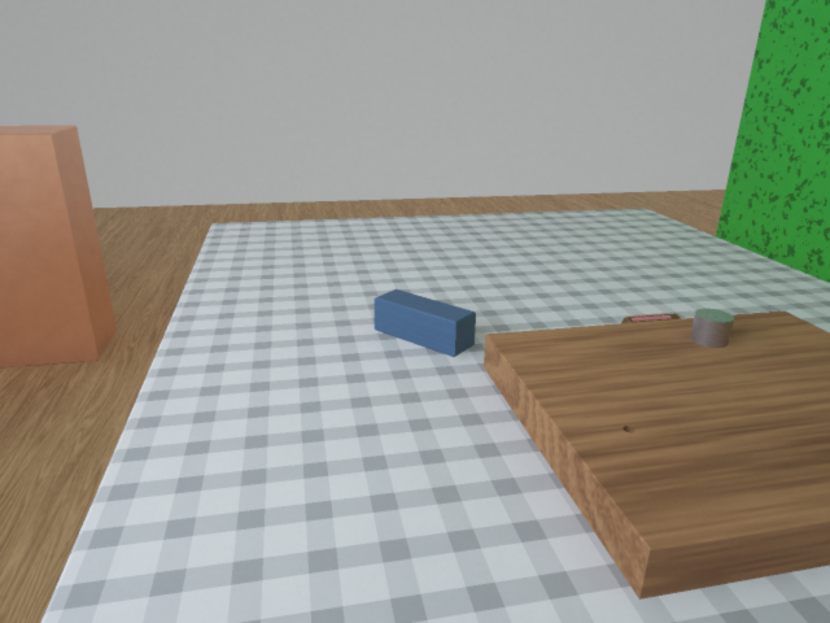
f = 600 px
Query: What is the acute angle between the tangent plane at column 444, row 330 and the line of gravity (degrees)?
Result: about 0°
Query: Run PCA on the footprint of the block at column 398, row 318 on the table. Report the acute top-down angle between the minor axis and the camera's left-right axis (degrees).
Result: about 53°
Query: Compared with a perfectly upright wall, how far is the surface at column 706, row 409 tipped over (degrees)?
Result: about 90°
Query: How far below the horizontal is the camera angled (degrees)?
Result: about 23°
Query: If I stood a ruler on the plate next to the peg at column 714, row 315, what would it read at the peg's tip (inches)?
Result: about 0.7 inches
